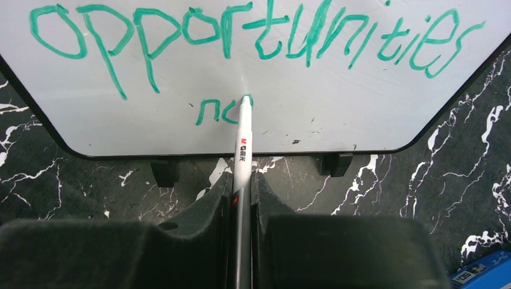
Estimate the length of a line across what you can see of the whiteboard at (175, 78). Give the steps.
Real span ≈ 28.4 cm
Opposite edges: (18, 78), (467, 78)
Span in the image = 467 − 18 = 449 px
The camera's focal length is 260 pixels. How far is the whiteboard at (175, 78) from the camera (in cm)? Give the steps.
Depth = focal length × real span / span in the image = 260 × 28.4 / 449 = 16.4 cm
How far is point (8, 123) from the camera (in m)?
0.22
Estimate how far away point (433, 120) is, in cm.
21.6
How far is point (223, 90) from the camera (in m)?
0.17
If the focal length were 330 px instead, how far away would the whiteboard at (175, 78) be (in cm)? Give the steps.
Depth = focal length × real span / span in the image = 330 × 28.4 / 449 = 20.9 cm
